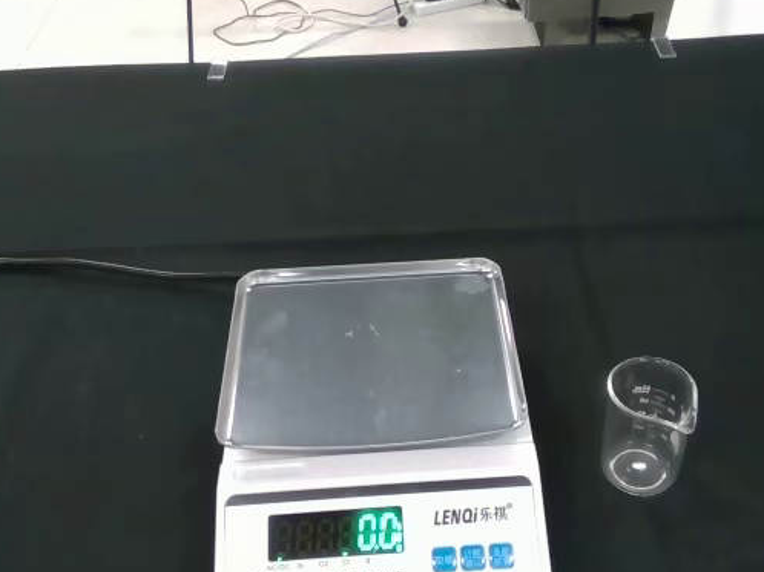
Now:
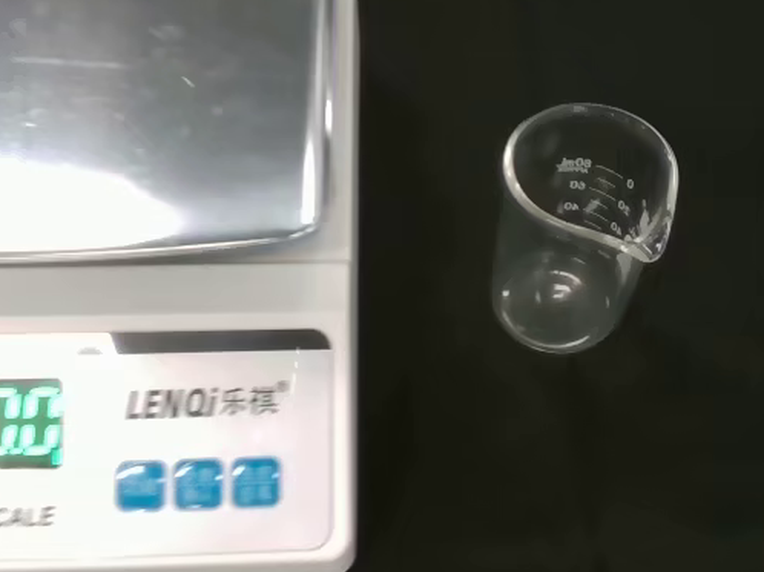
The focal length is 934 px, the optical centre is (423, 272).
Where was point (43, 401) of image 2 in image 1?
[389, 520]
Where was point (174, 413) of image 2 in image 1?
[457, 521]
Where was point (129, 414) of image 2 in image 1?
[435, 523]
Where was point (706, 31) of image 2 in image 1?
[704, 310]
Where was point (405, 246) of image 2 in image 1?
[548, 441]
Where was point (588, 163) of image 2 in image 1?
[648, 388]
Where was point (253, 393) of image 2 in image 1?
[495, 509]
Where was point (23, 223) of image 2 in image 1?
[374, 430]
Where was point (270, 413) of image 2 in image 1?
[505, 519]
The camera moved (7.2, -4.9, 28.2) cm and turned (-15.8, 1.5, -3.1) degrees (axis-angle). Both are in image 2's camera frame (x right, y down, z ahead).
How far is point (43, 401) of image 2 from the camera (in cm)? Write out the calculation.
Match in image 1: (389, 520)
Lens distortion: small
With the camera's turn undone = (389, 520) rotated by (15.8, -1.5, 3.1) degrees = (360, 254)
Parallax in x = 360 − 43 = 317 px
Pixels from centre = 360 − 423 = -63 px
Depth = (focal length × move right − pixels from centre × move ahead) / parallax = (934 × 7.2 − (-63) × 28.2) / 317 = (6724.8 − (-1776.6)) / 317 = 8501.4 / 317 = 26.8 cm
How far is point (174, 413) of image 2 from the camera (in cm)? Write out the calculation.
Match in image 1: (457, 521)
Lens distortion: small
With the camera's turn undone = (457, 521) rotated by (15.8, -1.5, 3.1) degrees = (425, 259)
Parallax in x = 425 − 174 = 251 px
Pixels from centre = 425 − 423 = 2 px
Depth = (focal length × move right − pixels from centre × move ahead) / parallax = (934 × 7.2 − 2 × 28.2) / 251 = (6724.8 − 56.4) / 251 = 6668.4 / 251 = 26.6 cm
